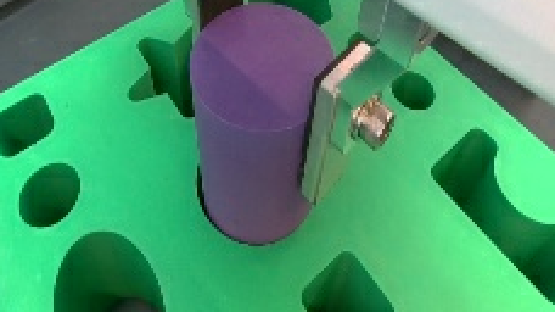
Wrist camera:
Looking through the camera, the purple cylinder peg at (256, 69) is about 13 centimetres away.
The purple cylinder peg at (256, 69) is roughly 4 centimetres across.
